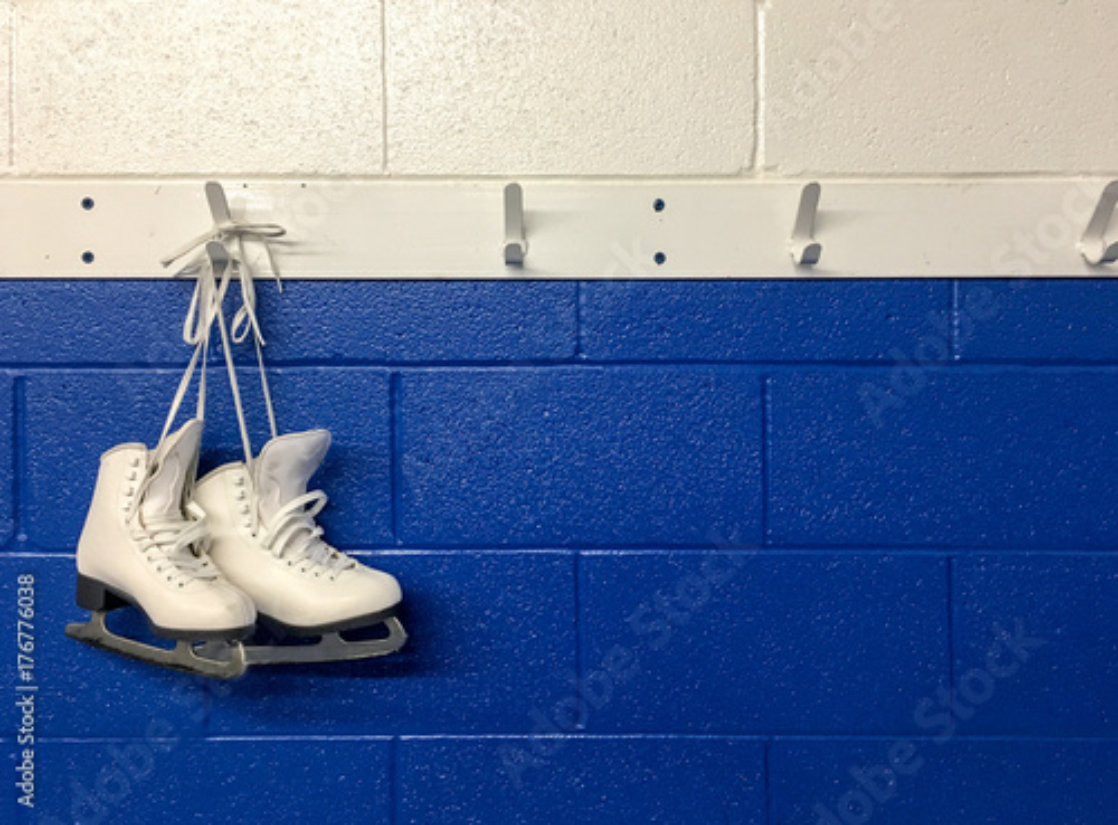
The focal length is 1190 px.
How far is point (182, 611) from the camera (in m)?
1.19
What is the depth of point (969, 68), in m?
1.32
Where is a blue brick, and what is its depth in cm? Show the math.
Location: (211, 781)
Endpoints: (41, 785), (390, 781)
Apparent size = √((390 - 41)² + (785 - 781)²) = 349 px
Real size ≈ 38.4 cm
Depth = focal length · real size / apparent size = 1190 · 38.4 / 349 = 130.9 cm
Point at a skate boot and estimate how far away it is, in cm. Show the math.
Location: (157, 562)
Endpoints: (126, 446), (188, 671)
Apparent size = √((188 - 126)² + (671 - 446)²) = 233 px
Real size ≈ 24.0 cm
Depth = focal length · real size / apparent size = 1190 · 24.0 / 233 = 122.6 cm
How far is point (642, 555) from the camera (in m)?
1.32
